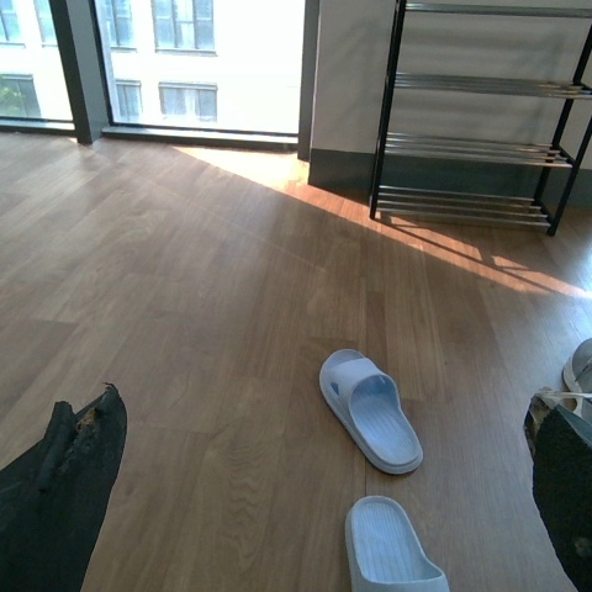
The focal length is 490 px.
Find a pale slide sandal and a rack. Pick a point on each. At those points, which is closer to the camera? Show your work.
Pale slide sandal: at (360, 394), depth ≈ 77.8 cm
Rack: at (528, 212), depth ≈ 140.0 cm
Compare the depths: 77.8 < 140.0
Closer: pale slide sandal
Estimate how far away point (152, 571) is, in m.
0.574
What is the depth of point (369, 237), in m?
1.258
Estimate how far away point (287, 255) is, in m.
1.177
